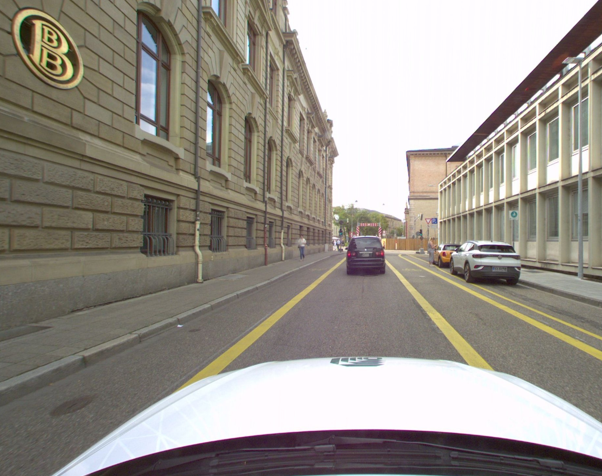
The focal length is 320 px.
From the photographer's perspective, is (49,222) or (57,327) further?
(49,222)

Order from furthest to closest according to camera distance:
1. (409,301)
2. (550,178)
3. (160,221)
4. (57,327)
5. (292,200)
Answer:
(292,200) → (550,178) → (160,221) → (409,301) → (57,327)

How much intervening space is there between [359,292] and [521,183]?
13654 millimetres

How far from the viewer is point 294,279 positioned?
1346 cm

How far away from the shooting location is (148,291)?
880 centimetres

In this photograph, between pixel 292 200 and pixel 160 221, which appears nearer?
pixel 160 221

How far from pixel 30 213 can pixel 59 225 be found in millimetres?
553

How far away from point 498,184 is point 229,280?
61.4 feet

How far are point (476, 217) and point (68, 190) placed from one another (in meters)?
25.2

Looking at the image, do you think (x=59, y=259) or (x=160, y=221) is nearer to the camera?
(x=59, y=259)

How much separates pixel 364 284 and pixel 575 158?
1089 cm

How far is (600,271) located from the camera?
10058 mm

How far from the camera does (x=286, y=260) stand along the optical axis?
22.9m

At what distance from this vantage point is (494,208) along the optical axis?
2001cm

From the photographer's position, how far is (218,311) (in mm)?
7632

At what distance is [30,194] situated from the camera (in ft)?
20.0

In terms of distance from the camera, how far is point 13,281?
229 inches

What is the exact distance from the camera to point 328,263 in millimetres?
22050

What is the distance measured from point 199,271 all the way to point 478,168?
2276cm

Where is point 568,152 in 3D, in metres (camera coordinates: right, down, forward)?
(11.90, -3.74, 12.31)

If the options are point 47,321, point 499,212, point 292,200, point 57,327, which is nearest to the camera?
point 57,327

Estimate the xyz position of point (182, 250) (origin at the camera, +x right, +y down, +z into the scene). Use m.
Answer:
(-3.53, 0.37, 10.53)

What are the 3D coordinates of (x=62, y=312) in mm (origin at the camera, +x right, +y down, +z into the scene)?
(-4246, 1347, 6601)
